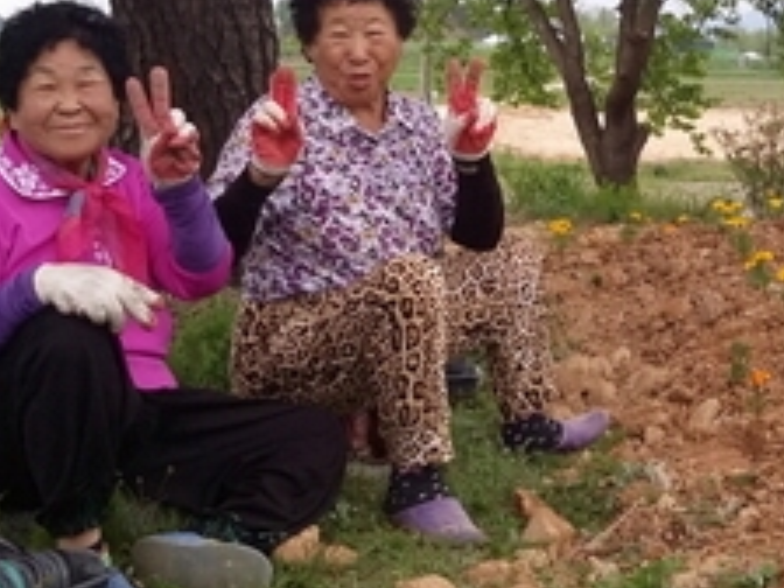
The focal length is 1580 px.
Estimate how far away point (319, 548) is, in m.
2.787
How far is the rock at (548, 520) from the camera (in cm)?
299.8
